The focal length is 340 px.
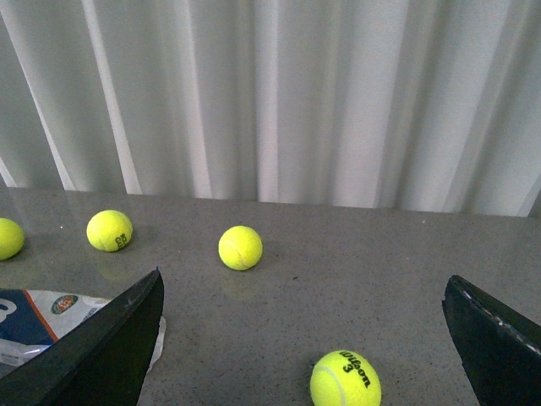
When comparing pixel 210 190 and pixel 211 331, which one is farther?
pixel 210 190

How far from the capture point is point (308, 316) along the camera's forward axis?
1.481 feet

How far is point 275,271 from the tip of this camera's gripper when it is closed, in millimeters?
436

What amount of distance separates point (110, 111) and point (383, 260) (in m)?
0.569

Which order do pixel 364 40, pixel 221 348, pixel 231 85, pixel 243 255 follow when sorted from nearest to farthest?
pixel 221 348 → pixel 243 255 → pixel 364 40 → pixel 231 85

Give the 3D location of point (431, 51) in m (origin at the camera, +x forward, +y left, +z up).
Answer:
(0.576, -0.277, 0.269)

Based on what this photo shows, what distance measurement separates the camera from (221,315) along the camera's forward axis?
0.451 meters

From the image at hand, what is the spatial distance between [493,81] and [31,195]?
94.6cm

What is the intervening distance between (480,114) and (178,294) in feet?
1.972

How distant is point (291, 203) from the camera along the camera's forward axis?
72.4 centimetres

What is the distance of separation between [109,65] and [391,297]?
0.603 m

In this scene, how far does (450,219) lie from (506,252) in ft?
0.388

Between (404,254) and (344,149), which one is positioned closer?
(404,254)

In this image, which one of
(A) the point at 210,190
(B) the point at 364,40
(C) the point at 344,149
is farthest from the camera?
(A) the point at 210,190

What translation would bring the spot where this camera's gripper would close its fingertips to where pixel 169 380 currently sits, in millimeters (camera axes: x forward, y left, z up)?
(270, 120, -169)

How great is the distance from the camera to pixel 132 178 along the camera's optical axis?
72.7cm

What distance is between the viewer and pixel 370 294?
48.8 centimetres

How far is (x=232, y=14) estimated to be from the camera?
0.557 m

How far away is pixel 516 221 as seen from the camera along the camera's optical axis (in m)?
0.672

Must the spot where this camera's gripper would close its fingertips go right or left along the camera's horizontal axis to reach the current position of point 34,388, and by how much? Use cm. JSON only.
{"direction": "left", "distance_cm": 4.9}

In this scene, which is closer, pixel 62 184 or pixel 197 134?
pixel 197 134

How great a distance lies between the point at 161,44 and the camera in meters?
0.593

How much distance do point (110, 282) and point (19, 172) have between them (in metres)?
0.461

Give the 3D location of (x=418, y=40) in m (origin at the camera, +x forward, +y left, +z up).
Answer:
(0.561, -0.249, 0.281)

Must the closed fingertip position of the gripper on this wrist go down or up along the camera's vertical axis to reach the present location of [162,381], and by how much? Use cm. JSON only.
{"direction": "down", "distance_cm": 17.0}

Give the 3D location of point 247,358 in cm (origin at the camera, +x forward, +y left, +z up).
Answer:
(39.6, 2.8, -17.8)

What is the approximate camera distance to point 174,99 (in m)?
0.649
